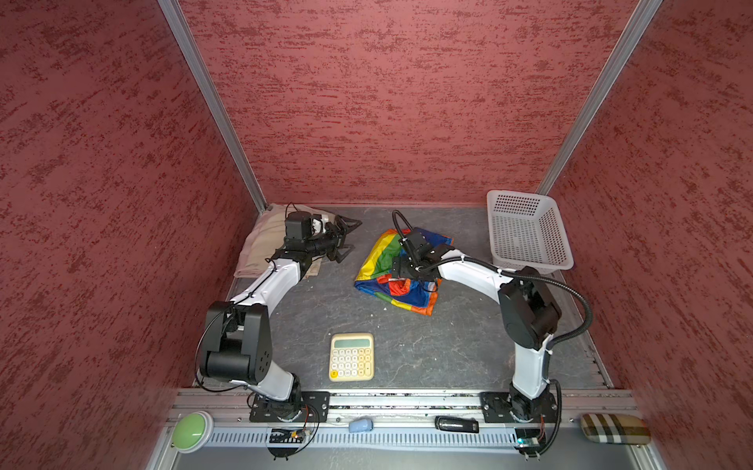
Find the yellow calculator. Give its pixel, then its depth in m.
(351, 355), 0.822 m
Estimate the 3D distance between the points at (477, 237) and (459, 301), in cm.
30.9
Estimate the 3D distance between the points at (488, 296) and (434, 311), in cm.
36.8
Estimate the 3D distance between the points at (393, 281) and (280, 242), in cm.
43.6
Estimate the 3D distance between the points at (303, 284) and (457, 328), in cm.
53.9
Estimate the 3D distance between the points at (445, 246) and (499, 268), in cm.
15.8
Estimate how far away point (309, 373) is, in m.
0.81
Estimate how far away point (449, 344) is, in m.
0.87
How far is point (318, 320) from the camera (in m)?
0.92
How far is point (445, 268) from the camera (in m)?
0.66
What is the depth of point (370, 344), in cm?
84.4
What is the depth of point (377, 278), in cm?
93.6
